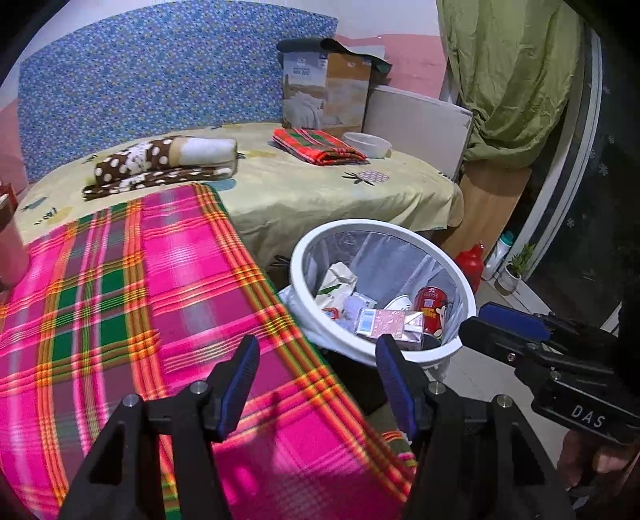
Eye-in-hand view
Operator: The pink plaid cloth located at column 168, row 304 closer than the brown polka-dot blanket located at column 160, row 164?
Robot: Yes
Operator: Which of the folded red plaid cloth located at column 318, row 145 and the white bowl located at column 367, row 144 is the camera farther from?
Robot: The farther one is the white bowl.
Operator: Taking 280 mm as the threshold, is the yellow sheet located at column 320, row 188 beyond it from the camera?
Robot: Yes
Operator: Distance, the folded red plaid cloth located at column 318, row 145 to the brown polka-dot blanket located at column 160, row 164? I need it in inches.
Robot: My estimate is 22.2 in.
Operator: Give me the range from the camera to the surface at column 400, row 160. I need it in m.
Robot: Approximately 1.018 m.
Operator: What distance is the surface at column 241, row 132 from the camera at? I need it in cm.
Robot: Roughly 105.1 cm from the viewpoint.
